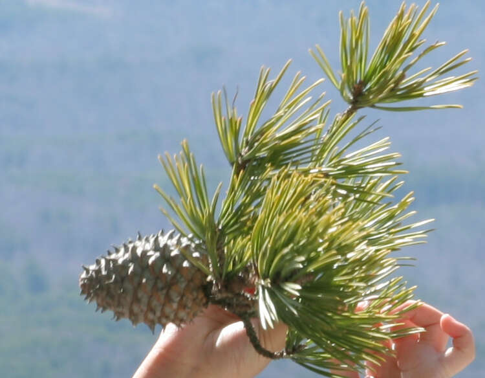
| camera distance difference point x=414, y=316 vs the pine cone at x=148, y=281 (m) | 0.159 |
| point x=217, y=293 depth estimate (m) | 0.694 |
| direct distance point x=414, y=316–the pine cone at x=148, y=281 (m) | 0.253 |
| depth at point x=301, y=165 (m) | 0.748 |
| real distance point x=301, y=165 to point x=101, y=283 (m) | 0.163 |
